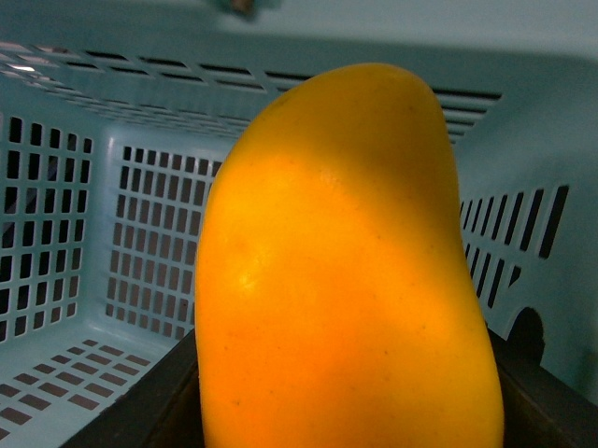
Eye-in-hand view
For this image, determine the depth of the mango at [345, 271].
[A] 6.3 centimeters
[B] 3.4 centimeters
-> A
